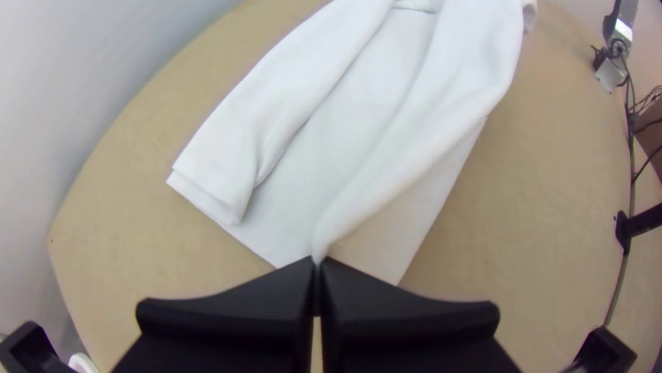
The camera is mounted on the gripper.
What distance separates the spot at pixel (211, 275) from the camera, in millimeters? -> Approximately 223 millimeters
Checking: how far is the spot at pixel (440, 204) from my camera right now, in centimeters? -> Approximately 22.5 centimeters
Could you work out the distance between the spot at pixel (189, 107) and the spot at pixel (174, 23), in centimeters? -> Approximately 21.5 centimeters
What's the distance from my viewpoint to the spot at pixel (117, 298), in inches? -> Approximately 8.6 inches
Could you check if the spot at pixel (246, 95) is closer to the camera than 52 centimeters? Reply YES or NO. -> YES
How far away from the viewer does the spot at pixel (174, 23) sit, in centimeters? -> Approximately 34.5 centimeters
